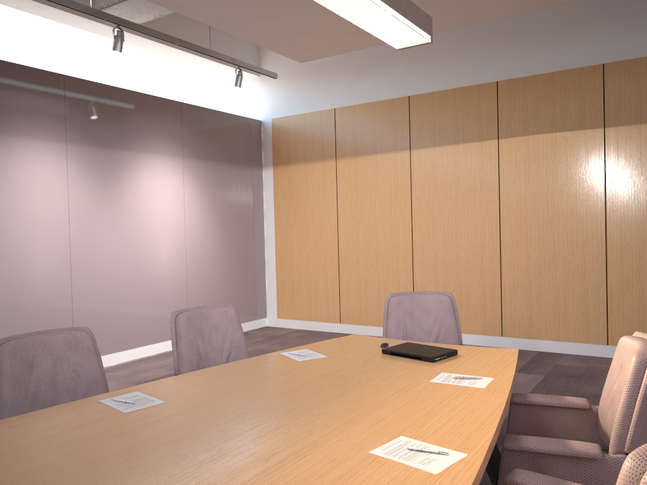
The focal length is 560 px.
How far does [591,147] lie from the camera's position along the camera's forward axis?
5.85 metres

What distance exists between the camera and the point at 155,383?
2.46m

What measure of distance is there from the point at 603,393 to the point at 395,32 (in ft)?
6.40

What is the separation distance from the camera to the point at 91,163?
5887mm

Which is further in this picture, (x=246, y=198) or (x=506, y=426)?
(x=246, y=198)

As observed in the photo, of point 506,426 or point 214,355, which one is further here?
point 506,426

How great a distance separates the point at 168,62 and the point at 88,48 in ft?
3.79

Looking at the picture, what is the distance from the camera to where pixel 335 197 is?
7576 millimetres

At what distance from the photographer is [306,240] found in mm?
7859

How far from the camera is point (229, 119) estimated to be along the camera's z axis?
7.66 meters

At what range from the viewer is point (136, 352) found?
6349 mm

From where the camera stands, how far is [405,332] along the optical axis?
382 centimetres

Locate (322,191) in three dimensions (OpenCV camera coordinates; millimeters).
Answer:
(-13, -707, 7691)

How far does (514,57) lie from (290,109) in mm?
3116

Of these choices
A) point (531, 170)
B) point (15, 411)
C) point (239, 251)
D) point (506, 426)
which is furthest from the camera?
point (239, 251)

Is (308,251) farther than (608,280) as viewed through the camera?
Yes

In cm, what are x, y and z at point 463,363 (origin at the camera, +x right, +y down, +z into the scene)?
(67, 58, 268)

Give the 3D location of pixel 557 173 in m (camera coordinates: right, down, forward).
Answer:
(2.52, -0.74, 6.04)

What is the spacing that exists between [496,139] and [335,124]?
2.20 metres

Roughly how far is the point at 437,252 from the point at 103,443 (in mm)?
5476

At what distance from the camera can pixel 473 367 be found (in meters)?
2.60

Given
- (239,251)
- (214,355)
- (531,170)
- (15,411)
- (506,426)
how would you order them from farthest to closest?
(239,251) → (531,170) → (506,426) → (214,355) → (15,411)

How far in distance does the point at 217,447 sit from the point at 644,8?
5979 mm
